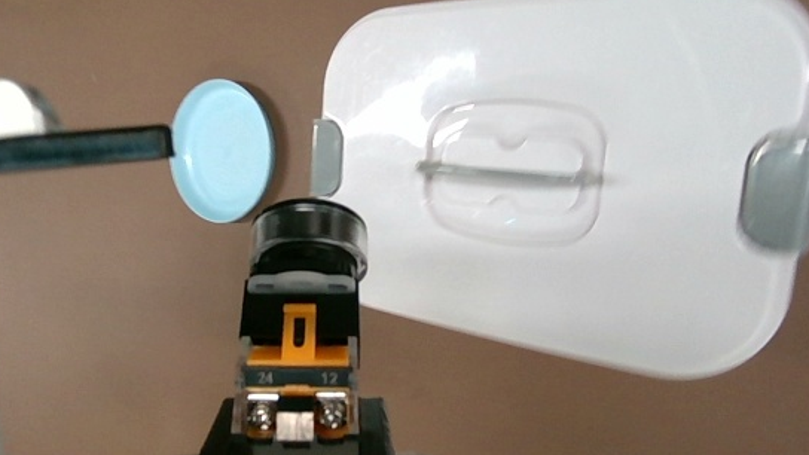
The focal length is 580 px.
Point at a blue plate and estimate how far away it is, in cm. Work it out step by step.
Position in the image: (223, 142)
Opposite edges: (221, 79), (221, 222)
Apparent span = 222 - 79 = 143 px
Real span ≈ 18.2 cm
Distance = focal length × real span / apparent span = 580 × 18.2 / 143 = 73.8 cm
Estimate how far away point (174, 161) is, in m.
0.787
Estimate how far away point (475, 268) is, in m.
0.415
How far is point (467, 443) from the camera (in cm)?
59.7
